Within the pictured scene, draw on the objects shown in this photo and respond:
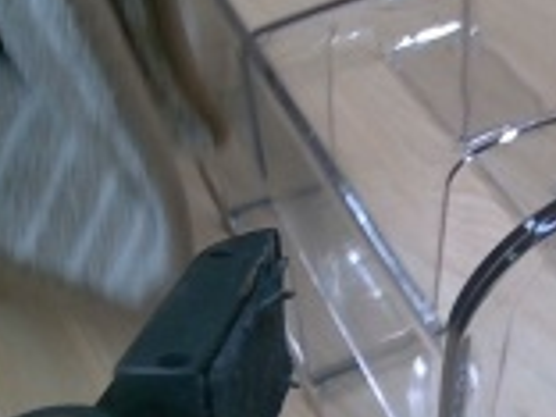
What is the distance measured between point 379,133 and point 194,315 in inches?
9.65

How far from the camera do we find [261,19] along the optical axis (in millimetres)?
389

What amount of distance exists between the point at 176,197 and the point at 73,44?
4.1 centimetres

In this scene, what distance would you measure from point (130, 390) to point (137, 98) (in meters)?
0.117

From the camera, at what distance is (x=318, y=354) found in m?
0.242

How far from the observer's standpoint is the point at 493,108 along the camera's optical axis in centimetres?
32.2

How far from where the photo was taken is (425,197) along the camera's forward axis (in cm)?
29.0

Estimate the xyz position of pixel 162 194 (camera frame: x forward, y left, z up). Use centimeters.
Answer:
(18.9, 2.6, 0.3)

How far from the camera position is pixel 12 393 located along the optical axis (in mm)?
248

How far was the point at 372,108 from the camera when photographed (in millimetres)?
330

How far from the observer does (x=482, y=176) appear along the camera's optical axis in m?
0.294

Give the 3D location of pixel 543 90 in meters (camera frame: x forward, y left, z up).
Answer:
(0.328, -0.116, 0.052)

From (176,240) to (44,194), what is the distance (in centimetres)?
3.4

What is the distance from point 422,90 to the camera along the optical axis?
33.6 cm

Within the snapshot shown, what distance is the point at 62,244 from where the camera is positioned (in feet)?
0.665

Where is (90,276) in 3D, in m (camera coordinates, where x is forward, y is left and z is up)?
(0.203, 0.045, -0.017)
